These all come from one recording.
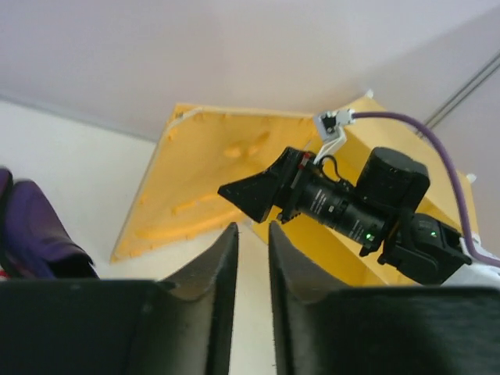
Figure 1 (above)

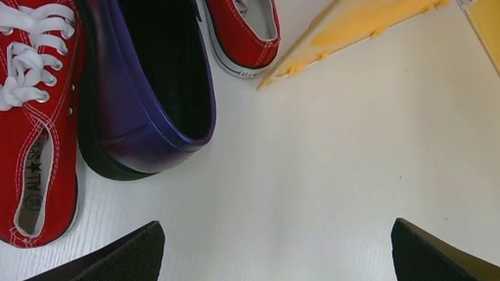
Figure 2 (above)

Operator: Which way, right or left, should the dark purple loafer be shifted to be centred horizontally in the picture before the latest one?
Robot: right
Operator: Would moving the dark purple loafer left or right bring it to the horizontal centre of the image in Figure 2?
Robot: right
